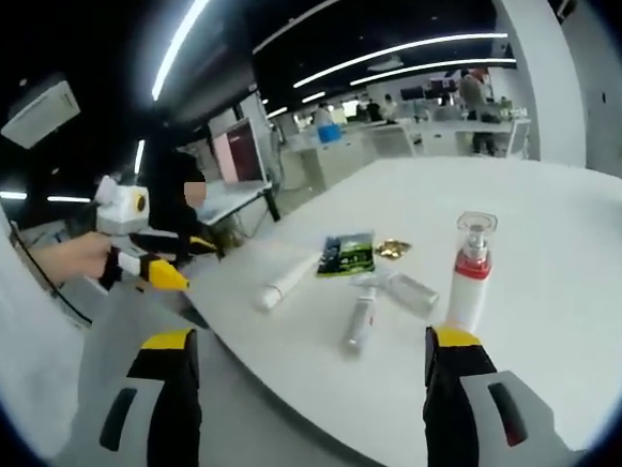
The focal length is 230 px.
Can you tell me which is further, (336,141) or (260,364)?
(336,141)

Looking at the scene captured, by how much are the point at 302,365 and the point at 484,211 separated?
1.772ft

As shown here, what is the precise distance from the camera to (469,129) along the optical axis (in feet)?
5.831

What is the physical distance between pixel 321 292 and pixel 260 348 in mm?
149

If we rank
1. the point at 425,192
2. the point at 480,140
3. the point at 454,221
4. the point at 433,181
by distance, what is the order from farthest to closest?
the point at 480,140, the point at 433,181, the point at 425,192, the point at 454,221

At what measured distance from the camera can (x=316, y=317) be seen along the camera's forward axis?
351 millimetres

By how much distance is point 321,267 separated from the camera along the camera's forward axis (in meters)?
0.471

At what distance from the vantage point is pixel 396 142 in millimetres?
1898

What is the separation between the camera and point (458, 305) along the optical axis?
0.627ft

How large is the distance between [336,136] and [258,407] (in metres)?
3.304

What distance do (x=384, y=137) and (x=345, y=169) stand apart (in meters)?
0.991

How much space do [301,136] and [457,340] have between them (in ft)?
12.325

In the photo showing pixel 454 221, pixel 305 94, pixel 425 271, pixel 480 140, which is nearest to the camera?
pixel 425 271

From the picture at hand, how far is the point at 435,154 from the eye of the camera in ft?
6.768

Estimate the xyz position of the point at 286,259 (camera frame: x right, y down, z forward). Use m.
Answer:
(-0.060, 0.063, 0.544)

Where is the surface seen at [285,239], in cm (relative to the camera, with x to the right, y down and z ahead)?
(-7.4, 1.7, 65.4)

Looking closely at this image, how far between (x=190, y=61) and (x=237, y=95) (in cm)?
35.8

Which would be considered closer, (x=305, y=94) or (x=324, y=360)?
(x=324, y=360)

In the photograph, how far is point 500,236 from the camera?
13.95 inches

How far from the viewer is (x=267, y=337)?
337 mm

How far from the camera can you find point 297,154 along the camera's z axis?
367.7 centimetres

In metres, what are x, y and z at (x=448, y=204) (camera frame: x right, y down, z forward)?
(0.383, -0.082, 0.548)

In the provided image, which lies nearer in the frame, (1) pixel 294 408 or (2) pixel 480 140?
(1) pixel 294 408
